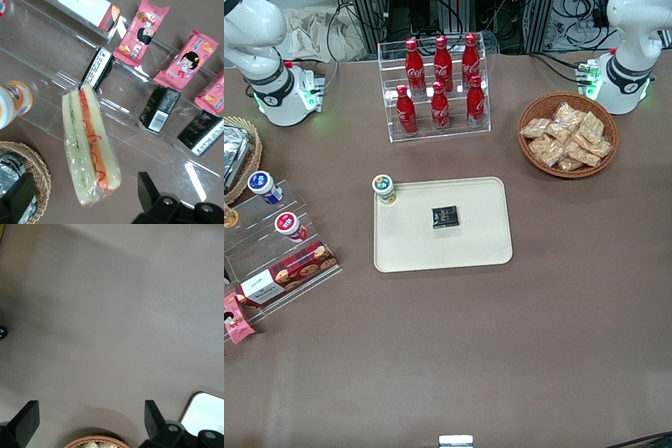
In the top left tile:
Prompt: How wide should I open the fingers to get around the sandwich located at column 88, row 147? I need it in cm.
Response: approximately 5.3cm

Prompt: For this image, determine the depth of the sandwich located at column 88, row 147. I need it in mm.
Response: approximately 206mm

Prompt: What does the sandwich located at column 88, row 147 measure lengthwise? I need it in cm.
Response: approximately 14.6cm

